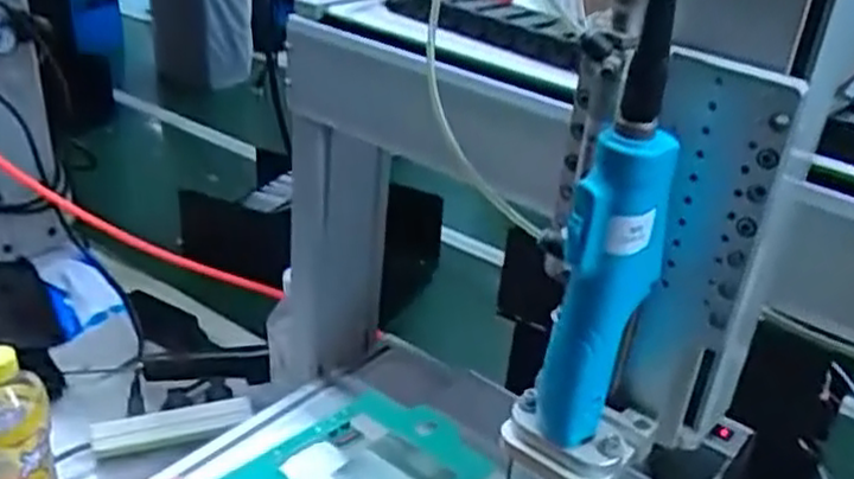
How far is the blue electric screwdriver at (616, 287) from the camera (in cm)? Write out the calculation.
Edges: (636, 139), (574, 447)
Real size across the view ≈ 14.8 cm
Apparent size = √((636 - 574)² + (447 - 139)²) = 314 px
Focal length ≈ 840 px
Distance = focal length · real size / apparent size = 840 · 14.8 / 314 = 39.6 cm
